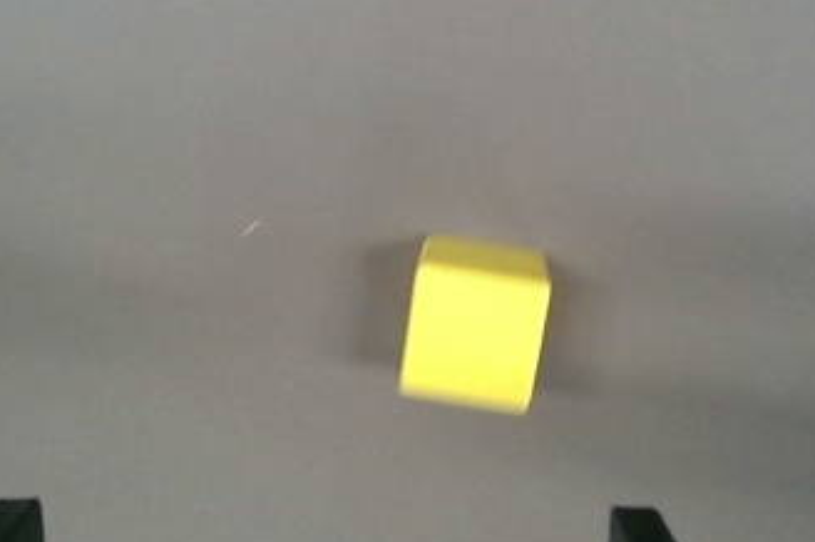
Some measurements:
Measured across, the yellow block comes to 5.0 cm.
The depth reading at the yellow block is 36.0 cm.
